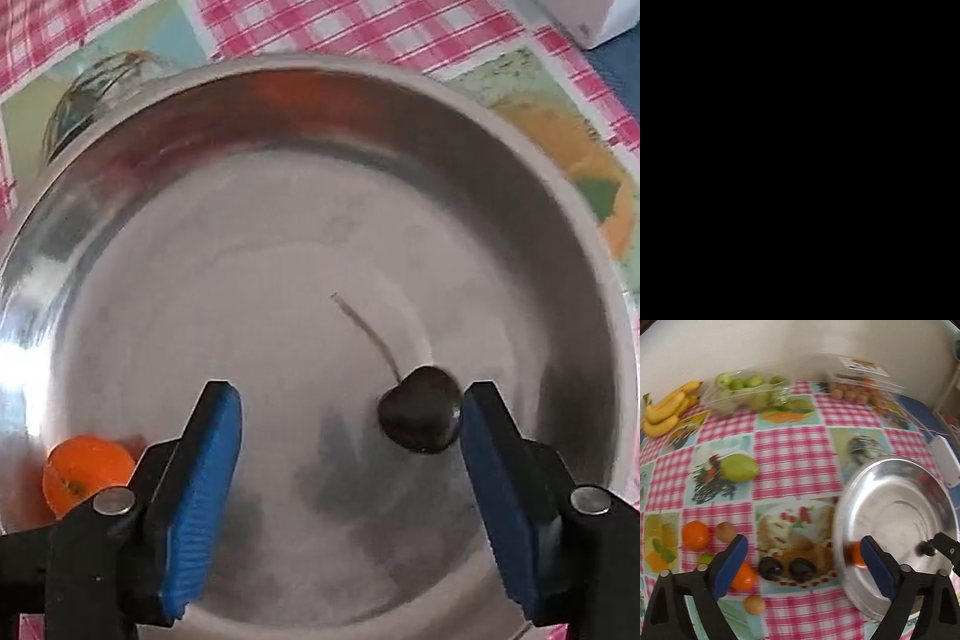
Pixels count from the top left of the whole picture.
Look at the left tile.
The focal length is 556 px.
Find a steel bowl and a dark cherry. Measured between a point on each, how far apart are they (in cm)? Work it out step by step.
Steel bowl: pixel (132, 212), depth: about 21.5 cm
Dark cherry: pixel (422, 420), depth: about 16.1 cm
Difference across the image: about 12.9 cm
Depth difference = 21.5 - 16.1 = 5.4 cm
Total distance = sqrt(difference across the image^2 + depth difference^2) = sqrt(12.9^2 + 5.4^2) = 14.0 cm
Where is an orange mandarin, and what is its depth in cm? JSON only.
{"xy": [87, 470], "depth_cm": 16.5}
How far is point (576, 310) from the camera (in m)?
0.162
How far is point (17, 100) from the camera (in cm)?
25.4
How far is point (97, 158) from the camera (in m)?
0.200
